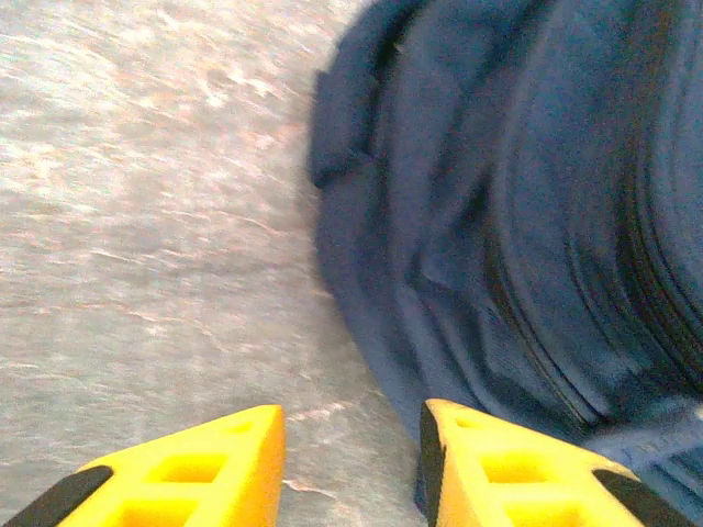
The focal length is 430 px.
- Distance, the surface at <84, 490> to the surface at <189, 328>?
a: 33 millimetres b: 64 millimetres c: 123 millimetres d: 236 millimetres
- c
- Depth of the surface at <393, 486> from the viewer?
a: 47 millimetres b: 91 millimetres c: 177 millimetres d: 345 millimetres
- c
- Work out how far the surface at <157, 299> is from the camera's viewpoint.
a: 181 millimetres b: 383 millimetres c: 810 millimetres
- a
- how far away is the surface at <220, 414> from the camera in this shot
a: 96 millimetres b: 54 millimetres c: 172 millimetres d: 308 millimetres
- c
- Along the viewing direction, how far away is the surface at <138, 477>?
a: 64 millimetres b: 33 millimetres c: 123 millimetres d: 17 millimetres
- a
